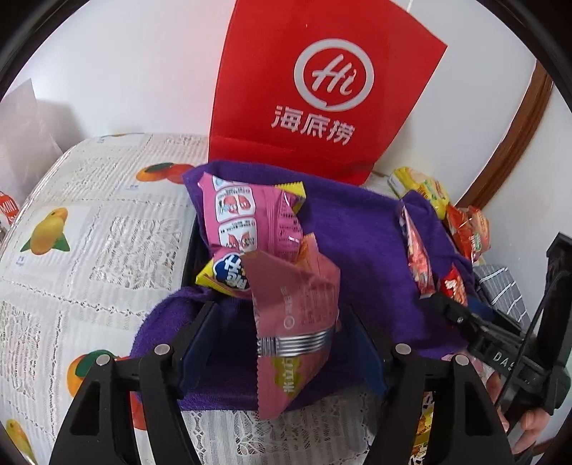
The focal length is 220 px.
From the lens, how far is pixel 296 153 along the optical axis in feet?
0.813

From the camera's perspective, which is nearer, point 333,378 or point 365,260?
point 333,378

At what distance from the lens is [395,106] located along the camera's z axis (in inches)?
7.57

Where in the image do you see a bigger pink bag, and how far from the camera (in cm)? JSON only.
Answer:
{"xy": [246, 218], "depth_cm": 13.7}

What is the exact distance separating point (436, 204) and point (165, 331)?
1.410ft

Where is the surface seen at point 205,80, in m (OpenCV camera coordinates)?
(-0.114, -0.250, 0.240)

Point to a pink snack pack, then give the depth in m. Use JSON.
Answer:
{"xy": [293, 321], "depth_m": 0.091}

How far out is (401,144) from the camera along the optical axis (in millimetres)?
365

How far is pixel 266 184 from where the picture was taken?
0.225 metres

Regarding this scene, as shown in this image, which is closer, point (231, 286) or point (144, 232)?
point (231, 286)

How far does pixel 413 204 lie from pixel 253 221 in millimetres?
280

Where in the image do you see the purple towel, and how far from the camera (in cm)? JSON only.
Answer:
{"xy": [343, 229], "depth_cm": 24.5}

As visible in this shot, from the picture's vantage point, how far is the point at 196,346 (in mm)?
78

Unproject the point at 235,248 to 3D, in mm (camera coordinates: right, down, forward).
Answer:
(-29, 0, 134)

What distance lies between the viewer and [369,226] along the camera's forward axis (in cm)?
26.1

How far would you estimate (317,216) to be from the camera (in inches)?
9.65

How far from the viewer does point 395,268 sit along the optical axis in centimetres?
23.1

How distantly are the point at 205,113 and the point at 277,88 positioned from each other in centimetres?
17.0

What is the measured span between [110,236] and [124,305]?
0.074 metres

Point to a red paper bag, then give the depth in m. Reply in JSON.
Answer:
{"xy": [318, 88], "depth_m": 0.177}

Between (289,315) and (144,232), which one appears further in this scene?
(144,232)
